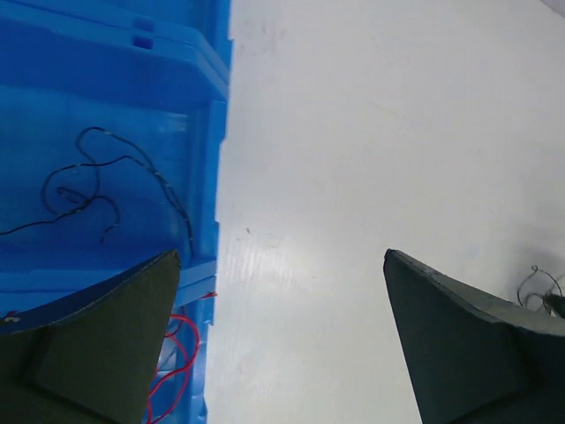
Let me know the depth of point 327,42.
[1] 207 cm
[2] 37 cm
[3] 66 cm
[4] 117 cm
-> [2]
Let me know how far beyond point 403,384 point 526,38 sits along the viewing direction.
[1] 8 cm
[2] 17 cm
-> [1]
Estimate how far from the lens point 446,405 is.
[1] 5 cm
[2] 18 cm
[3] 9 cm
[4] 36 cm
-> [3]
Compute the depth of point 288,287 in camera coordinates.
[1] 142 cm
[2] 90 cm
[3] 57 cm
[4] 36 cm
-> [4]
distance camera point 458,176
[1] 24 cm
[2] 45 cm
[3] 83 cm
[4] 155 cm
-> [2]
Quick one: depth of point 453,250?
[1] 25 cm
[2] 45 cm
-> [2]
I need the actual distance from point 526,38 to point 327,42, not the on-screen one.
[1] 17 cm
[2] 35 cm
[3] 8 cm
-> [2]
